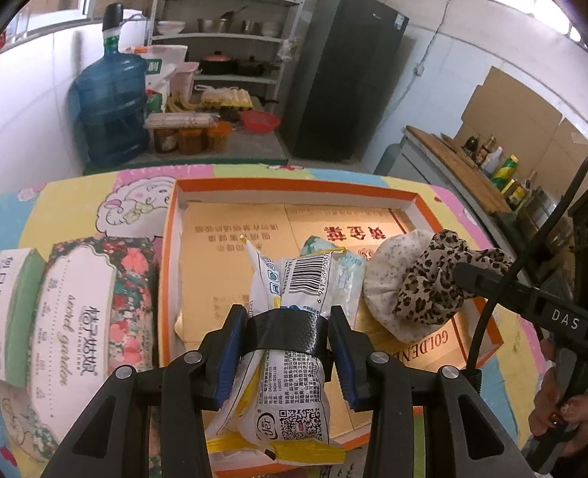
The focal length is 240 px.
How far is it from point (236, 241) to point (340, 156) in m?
2.060

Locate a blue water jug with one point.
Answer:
[110, 103]

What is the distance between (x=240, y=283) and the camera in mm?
182

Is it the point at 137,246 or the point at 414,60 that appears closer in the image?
the point at 137,246

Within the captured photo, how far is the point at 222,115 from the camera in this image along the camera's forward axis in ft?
3.302

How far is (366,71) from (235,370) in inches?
78.38

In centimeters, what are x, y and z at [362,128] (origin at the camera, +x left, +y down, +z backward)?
(-60.5, -97.3, -189.8)

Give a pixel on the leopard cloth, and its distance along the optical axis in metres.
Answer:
(438, 282), 0.157 metres

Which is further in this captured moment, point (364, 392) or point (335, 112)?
point (335, 112)

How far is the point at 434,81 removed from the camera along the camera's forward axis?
124.8 cm

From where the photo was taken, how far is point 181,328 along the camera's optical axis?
5.70 inches

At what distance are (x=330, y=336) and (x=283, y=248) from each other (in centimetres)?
12.5

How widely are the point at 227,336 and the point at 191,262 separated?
0.114 metres

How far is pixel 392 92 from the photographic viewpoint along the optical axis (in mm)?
1653

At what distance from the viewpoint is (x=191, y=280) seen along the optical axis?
6.78 inches

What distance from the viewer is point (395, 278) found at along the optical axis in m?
0.192

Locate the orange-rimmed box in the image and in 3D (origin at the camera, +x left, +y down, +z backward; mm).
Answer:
[294,185], at (0, -55, -243)

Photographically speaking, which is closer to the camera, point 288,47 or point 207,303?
point 207,303

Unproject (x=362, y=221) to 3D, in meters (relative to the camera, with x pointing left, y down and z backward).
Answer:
(-0.079, -0.020, -0.272)

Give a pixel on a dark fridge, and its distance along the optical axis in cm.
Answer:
(348, 80), 149.0 cm

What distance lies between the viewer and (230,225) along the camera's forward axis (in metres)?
0.217

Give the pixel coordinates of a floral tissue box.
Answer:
(83,317)
